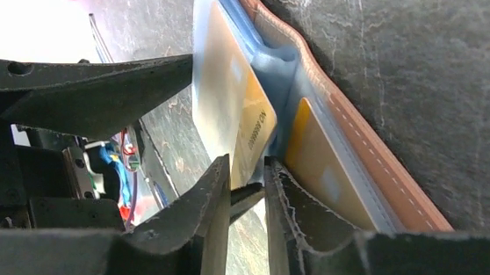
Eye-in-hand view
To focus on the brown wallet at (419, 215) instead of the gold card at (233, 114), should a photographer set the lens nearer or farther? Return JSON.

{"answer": "nearer"}

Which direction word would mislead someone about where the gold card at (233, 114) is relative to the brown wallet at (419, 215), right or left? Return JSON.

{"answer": "right"}

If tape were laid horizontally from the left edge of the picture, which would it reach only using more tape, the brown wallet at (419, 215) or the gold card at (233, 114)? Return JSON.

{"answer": "the brown wallet"}

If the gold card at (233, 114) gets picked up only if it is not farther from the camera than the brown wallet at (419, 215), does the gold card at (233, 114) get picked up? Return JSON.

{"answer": "no"}

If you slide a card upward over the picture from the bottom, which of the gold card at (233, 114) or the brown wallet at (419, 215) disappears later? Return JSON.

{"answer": "the gold card"}

